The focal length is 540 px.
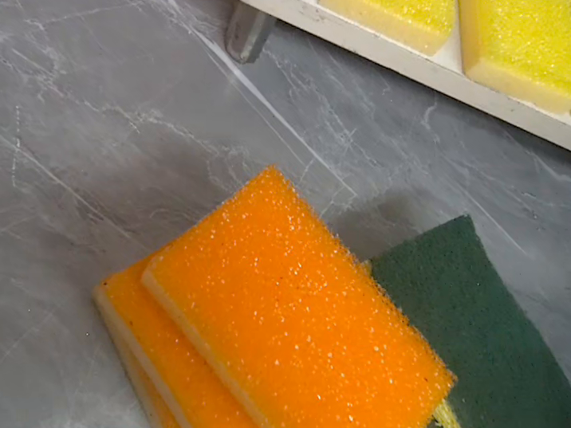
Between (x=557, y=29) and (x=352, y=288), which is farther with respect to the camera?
(x=557, y=29)

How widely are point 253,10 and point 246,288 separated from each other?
15.6 cm

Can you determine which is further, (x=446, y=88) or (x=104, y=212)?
(x=446, y=88)

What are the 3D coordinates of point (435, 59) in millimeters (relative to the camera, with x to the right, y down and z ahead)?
(81, -79, 290)

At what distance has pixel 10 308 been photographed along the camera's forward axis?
230 millimetres

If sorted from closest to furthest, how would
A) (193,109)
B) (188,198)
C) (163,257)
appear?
(163,257), (188,198), (193,109)

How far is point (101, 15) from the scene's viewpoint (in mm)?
300

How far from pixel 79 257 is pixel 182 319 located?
0.256 feet

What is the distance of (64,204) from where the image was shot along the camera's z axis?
0.255 metres

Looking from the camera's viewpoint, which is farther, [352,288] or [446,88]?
[446,88]

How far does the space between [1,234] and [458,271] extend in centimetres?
21.0

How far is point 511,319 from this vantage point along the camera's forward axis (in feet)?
0.849

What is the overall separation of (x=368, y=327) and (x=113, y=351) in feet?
0.367

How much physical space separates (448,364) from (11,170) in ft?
0.709

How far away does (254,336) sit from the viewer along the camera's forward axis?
0.198 meters

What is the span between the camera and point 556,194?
38.5cm

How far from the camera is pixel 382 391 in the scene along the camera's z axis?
207 mm

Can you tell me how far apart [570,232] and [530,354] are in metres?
0.154

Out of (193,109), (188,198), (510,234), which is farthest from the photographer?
(510,234)

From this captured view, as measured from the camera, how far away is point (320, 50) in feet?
1.157

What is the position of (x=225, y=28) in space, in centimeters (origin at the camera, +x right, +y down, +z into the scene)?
(-3.7, -10.7, 33.0)

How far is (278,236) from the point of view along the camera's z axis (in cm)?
21.5

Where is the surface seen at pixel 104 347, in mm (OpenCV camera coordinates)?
(-79, 55, 238)
